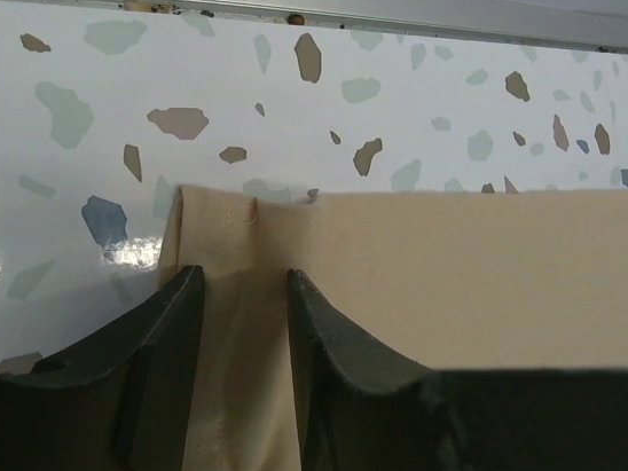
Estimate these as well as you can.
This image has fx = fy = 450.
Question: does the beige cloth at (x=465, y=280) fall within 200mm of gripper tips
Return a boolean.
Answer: True

